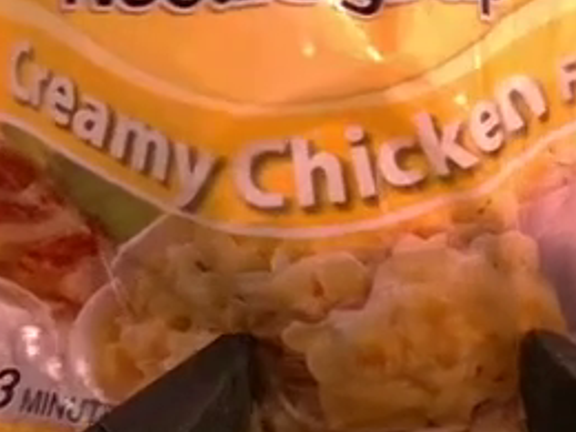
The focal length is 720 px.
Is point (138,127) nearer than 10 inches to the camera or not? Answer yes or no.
Yes
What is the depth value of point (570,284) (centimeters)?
10.6 centimeters
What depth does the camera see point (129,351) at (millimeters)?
112 millimeters
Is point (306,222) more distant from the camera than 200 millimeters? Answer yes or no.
No
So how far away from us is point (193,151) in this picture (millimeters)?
104 millimeters
